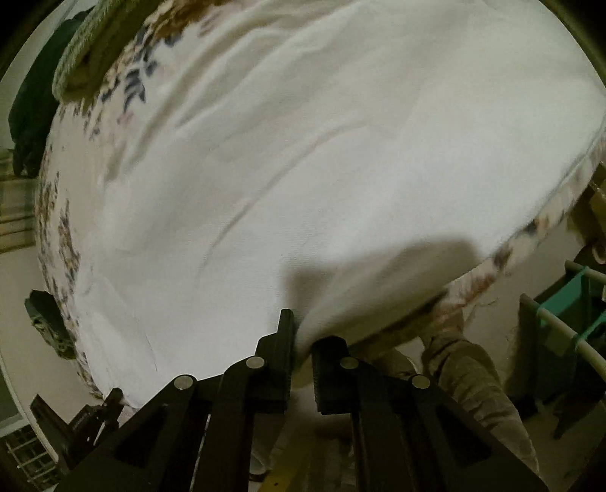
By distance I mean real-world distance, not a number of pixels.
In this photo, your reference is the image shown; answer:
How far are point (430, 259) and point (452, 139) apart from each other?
6.1 cm

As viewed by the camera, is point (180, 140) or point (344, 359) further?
point (180, 140)

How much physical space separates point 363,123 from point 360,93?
1.7cm

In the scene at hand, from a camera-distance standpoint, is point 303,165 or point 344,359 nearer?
point 344,359

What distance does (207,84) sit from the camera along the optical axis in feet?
0.387

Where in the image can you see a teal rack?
(567, 313)

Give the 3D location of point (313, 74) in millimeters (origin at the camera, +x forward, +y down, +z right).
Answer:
(105, -106, 7)

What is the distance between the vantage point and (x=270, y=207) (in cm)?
12.8

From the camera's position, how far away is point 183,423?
4.5cm

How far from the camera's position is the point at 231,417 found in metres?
0.048

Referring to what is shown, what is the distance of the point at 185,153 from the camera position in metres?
0.135

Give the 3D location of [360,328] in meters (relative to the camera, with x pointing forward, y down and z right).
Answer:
(0.107, 0.034, 0.028)

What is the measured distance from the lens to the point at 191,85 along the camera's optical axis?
0.396 feet

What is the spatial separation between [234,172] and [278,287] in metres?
0.073

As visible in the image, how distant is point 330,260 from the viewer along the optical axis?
12.1 centimetres

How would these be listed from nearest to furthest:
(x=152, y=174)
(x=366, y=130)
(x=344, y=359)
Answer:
(x=344, y=359), (x=366, y=130), (x=152, y=174)

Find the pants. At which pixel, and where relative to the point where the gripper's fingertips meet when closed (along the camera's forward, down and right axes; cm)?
(303, 170), offset (-1.2, -8.2, 0.0)

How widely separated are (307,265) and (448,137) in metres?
0.101

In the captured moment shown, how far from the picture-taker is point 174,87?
12.2 cm
